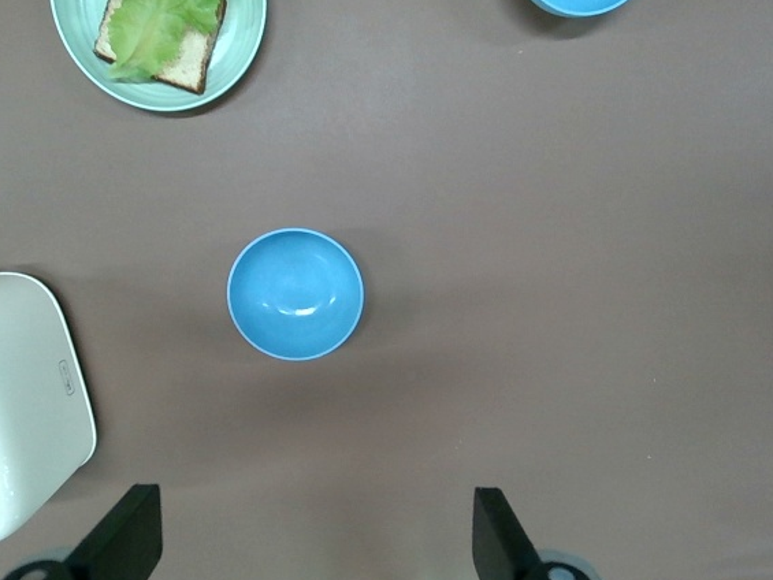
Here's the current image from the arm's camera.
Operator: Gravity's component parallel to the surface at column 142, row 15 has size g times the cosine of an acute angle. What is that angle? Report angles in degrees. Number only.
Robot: 88
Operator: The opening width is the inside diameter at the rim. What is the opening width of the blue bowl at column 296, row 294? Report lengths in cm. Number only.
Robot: 12.6
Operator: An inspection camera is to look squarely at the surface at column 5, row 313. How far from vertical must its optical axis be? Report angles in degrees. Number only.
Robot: 89
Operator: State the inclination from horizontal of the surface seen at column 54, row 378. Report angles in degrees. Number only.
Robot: 89
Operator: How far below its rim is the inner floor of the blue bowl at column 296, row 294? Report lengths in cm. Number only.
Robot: 3.7
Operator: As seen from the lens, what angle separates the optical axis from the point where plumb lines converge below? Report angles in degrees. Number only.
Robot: 13
